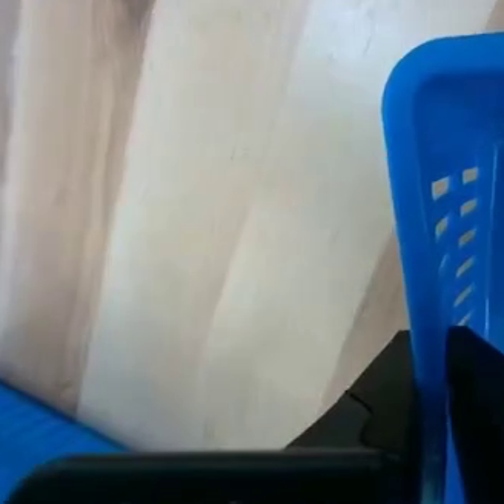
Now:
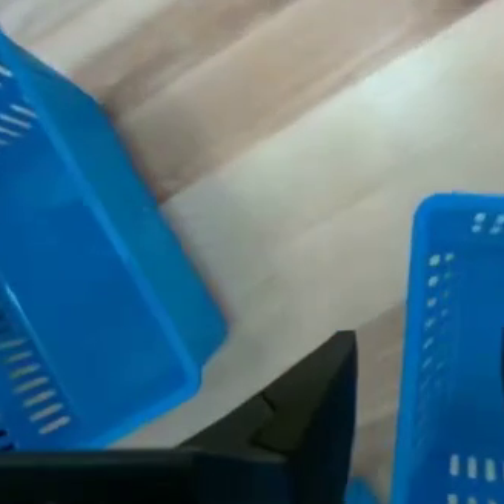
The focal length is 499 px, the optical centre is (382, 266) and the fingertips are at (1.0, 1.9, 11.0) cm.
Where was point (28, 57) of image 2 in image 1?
out of view
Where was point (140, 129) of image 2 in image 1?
[10, 359]
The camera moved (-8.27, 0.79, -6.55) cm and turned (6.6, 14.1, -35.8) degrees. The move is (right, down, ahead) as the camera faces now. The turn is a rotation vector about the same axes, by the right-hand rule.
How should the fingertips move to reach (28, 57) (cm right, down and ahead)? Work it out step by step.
Same point in image 1: out of view, so can't triangulate
Depth ≈ 18.5 cm
Right of the camera ≈ -13.3 cm
Down from the camera ≈ -7.8 cm
Offset = (right, down, depth) - fingertips = (-13.3, -7.8, 18.5) - (1.0, 1.9, 11.0) = (-14.3, -9.7, 7.5) cm
Between the fingers? no
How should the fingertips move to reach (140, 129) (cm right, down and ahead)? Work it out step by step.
Same point in image 1: (10, 359)
Lens distortion: small
With the camera's turn undone = (10, 359) rotated by (-6.6, -14.1, 35.8) degrees = (-221, 102)
Parallax in x = -221 - 140 = -361 px
Pixels from centre = -221 - 382 = -603 px
Depth = (focal length * move right - pixels from centre * move ahead) / parallax = (499 * (-8.27) - (-603) * (-6.55)) / (-361) = (-4126.73 - 3949.65) / (-361) = -8076.38 / (-361) = 22.4 cm
Right of the camera = (x - centre x) * depth / focal length = (140 - 382) * 22.4 / 499 = -10.9 cm
Down from the camera = (y - centre y) * depth / focal length = (129 - 266) * 22.4 / 499 = -6.1 cm
Offset = (right, down, depth) - fingertips = (-10.9, -6.1, 22.4) - (1.0, 1.9, 11.0) = (-11.9, -8.0, 11.4) cm
Between the fingers? no
